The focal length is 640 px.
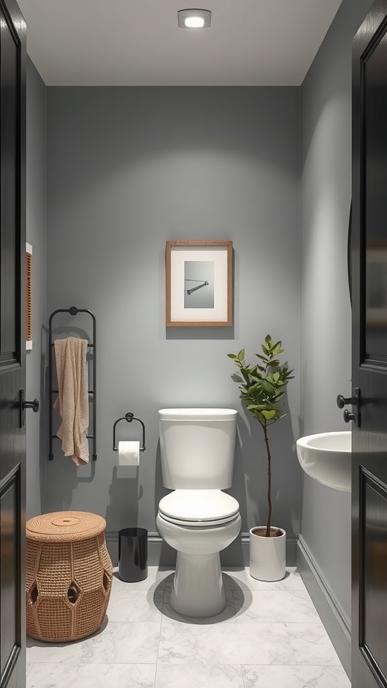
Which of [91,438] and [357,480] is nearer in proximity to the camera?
[357,480]

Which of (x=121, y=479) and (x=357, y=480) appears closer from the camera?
(x=357, y=480)

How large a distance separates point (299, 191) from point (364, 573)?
222 centimetres

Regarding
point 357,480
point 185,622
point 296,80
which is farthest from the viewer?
point 296,80

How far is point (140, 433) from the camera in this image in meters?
3.40

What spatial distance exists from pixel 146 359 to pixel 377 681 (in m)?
2.12

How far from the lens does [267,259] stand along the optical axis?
3.39 meters

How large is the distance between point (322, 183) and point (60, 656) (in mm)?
2230

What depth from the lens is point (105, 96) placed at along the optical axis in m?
3.36

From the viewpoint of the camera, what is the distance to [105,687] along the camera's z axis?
7.32 ft

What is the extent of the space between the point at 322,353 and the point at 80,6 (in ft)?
5.73

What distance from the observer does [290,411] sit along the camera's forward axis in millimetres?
3404

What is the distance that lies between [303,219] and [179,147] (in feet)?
2.47

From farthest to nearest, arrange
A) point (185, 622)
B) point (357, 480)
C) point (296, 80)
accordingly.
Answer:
1. point (296, 80)
2. point (185, 622)
3. point (357, 480)

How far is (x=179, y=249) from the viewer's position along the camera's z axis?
11.0 feet

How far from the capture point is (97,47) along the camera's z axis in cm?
291

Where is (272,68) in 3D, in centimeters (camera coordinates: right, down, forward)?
(39, -136, 315)

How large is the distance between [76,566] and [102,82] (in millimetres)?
2372

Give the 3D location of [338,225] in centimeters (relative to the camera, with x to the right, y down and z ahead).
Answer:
(58, -47, 255)

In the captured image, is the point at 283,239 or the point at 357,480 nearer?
the point at 357,480

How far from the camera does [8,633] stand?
5.22ft

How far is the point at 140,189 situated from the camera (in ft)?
11.1

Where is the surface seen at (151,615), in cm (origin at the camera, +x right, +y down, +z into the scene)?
(-18, 119, 280)
